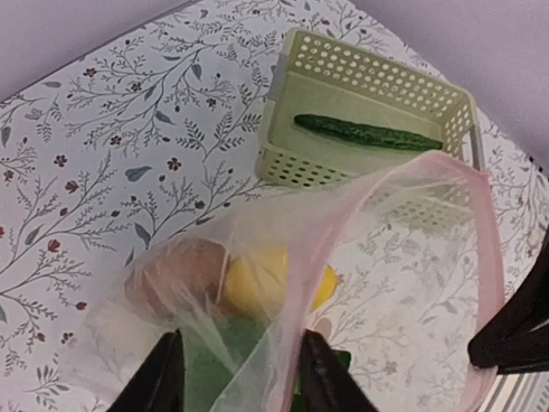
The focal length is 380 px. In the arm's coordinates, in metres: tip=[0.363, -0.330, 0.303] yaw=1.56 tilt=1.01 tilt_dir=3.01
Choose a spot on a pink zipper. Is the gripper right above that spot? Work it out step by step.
Pink zipper: pixel (485, 261)
Where the gripper would land: (189, 361)
Offset right in the image ~ 0.147 m
Offset up in the image ~ 0.038 m
Image right, in the arm's axes = (cos(yaw), sin(yaw)) = (cos(1.56), sin(1.56)) = (0.011, 1.000)
Image up, in the arm's axes = (-sin(yaw), cos(yaw)) = (-1.000, 0.011)
Move = offset right * image right + offset up * image up = 0.147 * (0.011, 1.000) + 0.038 * (-1.000, 0.011) = (-0.036, 0.147) m
New position = tip + move = (0.363, -0.330) + (-0.036, 0.147) = (0.327, -0.183) m
Distance to move = sqrt((-0.036)**2 + 0.147**2) = 0.151 m
Lined up (within 0.02 m)? 0.151 >= 0.02, so no
